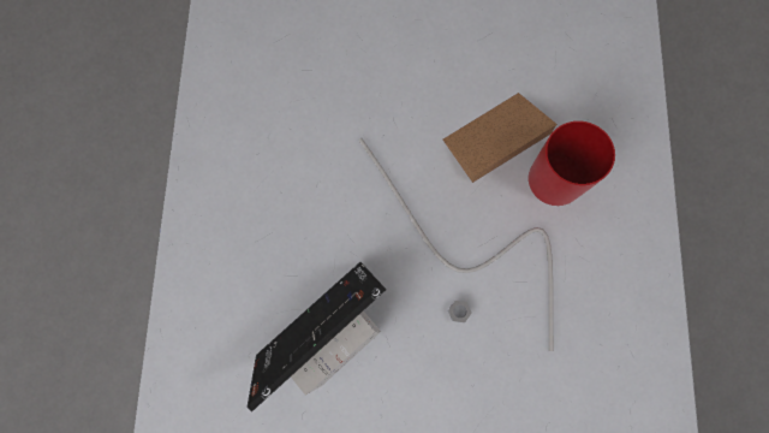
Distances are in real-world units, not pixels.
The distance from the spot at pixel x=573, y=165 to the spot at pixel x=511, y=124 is 0.099 m.
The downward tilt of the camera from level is 77 deg.
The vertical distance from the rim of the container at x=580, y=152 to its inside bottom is 0.100 m.
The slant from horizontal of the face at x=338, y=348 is 0 deg.
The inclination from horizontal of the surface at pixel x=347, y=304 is 67 deg.
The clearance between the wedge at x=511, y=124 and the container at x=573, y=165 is 0.018 m.
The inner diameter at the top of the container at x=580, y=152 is 0.074 m.
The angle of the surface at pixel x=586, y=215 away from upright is 90 deg.
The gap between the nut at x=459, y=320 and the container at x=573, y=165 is 0.168 m.
